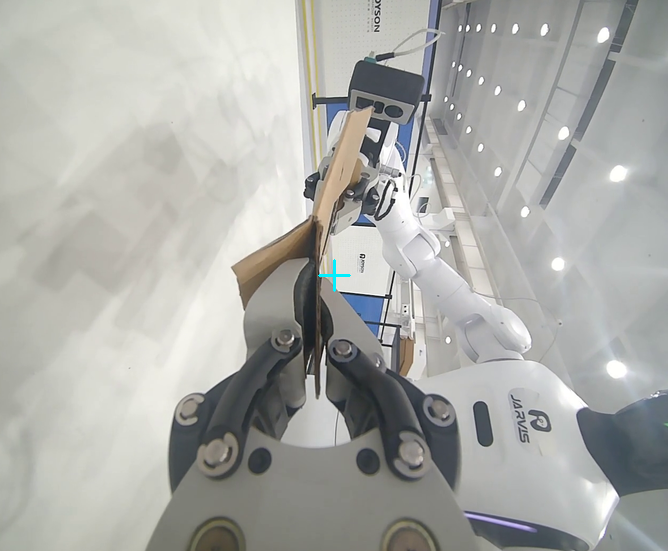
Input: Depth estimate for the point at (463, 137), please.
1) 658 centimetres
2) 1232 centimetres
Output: 1
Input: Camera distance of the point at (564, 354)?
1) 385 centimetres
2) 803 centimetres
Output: 1
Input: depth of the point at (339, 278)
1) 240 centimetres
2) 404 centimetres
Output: 2
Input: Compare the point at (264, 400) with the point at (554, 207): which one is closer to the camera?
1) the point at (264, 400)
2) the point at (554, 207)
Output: 1
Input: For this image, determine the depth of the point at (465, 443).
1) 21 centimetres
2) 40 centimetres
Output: 2
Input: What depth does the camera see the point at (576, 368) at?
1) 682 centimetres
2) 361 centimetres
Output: 2
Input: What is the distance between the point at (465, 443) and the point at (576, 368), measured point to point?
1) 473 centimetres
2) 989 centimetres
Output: 1
